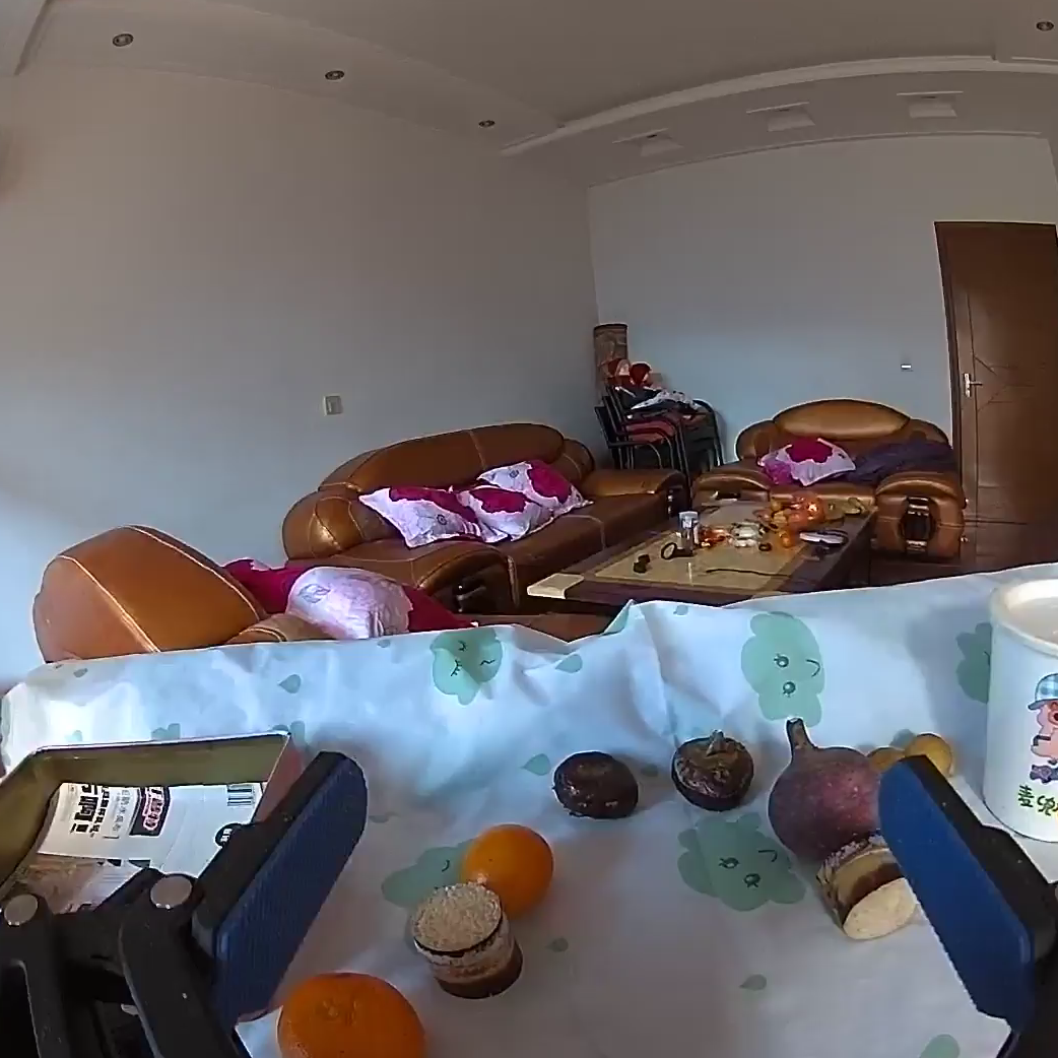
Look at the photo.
> With the least rotation, the arm should get the small yellowish round fruit at [925, 739] off the edge of the image. Should the camera yaw left or right?
left
> After applying np.flipud to the image, which would appear lower, the dark round fruit at [598, 785] or the small orange at [349, 1037]?
the dark round fruit
> Suppose the small yellowish round fruit at [925, 739] leans over sideways onto the dark round fruit at [598, 785]. Which side of the small yellowish round fruit at [925, 739] should be propped, left or right, camera's view?
left
> With y measured upward from the image's bottom edge, which of the small orange at [349, 1037] or the dark round fruit at [598, 785] comes first when sorting by y ascending?
the small orange
> Someone ordered these by distance from the lens, farthest first: the dark round fruit at [598, 785], then the small orange at [349, 1037]. Is that wrong or correct?
correct
> Which wording, farther from or closer to, turns 'the dark round fruit at [598, 785] is ___ the lens than the small orange at [349, 1037]' into a correct statement?
farther from
